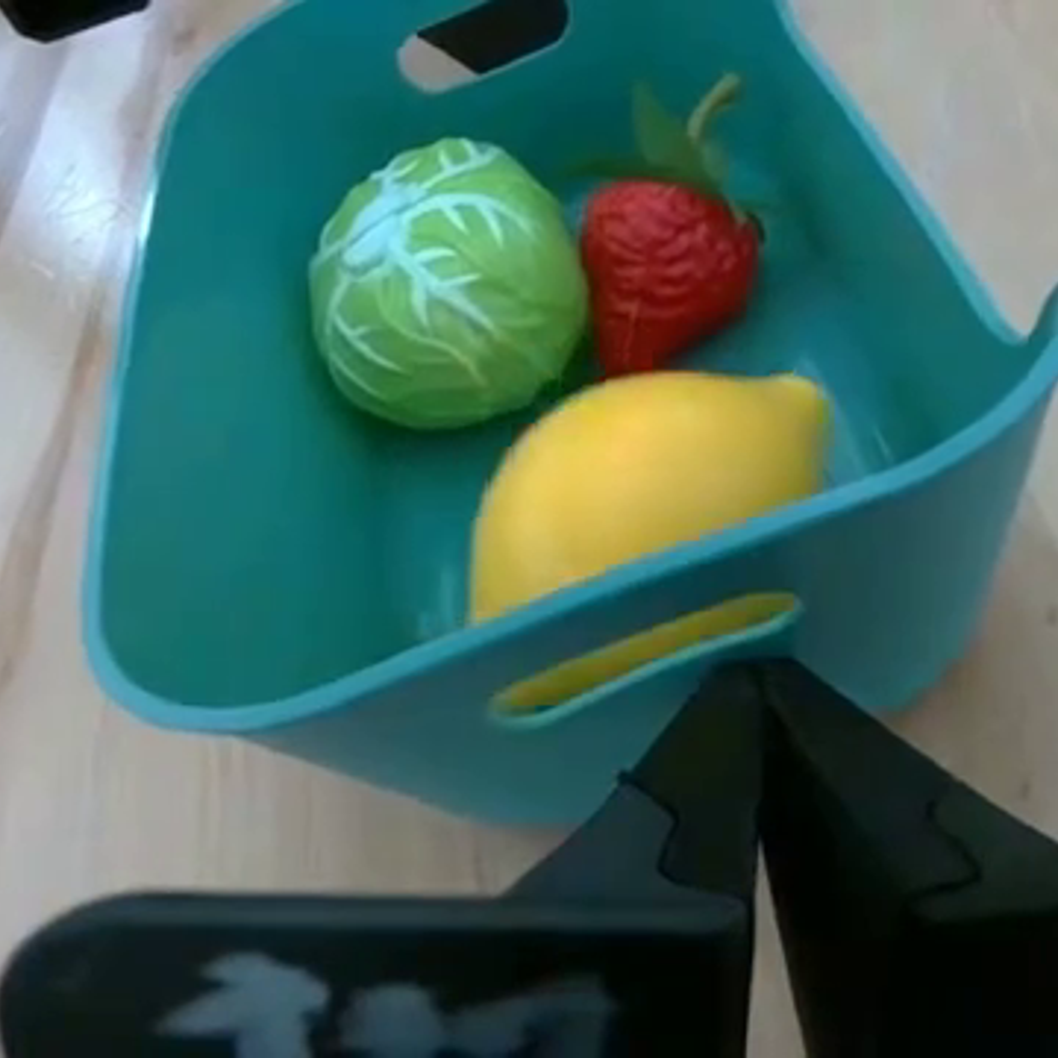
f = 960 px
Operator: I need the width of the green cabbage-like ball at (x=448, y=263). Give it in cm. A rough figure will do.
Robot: 5 centimetres
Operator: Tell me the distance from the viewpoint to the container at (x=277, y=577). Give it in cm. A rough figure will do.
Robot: 13 centimetres
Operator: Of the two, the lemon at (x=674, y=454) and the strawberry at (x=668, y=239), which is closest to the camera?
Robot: The lemon
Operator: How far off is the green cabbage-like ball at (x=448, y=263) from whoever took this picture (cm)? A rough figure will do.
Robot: 15 centimetres
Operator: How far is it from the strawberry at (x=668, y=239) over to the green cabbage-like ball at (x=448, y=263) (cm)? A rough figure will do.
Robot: 4 centimetres
